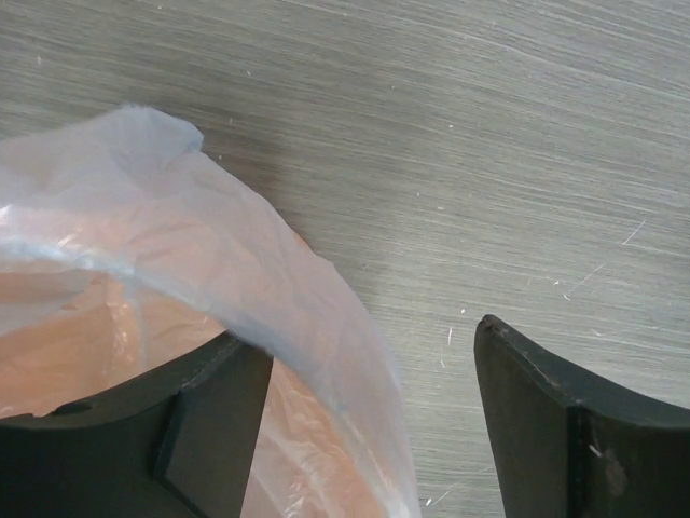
How far into the scene is pixel (374, 95), counting from the camera?

Close to 34.8 cm.

How far from pixel (628, 64) is pixel (344, 220)?

Around 25.9 cm.

Report the depth value at pixel (628, 64).

Close to 35.5 cm.

What's the distance between pixel (573, 119) and pixel (546, 302)?

They're about 15.6 cm apart.

